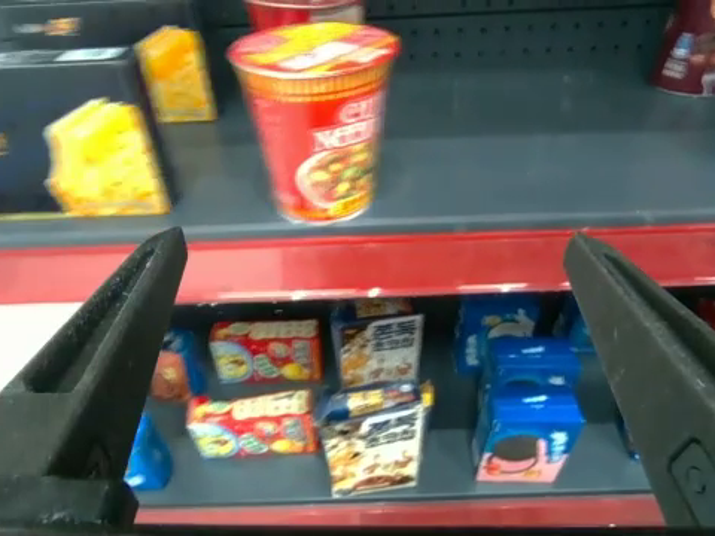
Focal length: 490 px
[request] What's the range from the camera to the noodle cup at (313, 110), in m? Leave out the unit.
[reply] 0.245
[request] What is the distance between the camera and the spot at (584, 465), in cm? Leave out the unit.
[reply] 58.6
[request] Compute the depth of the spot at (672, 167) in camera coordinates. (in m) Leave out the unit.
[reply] 0.349
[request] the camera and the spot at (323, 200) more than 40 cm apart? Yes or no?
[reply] no
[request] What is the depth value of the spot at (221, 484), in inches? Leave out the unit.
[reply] 22.3
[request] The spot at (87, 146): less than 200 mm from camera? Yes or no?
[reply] no
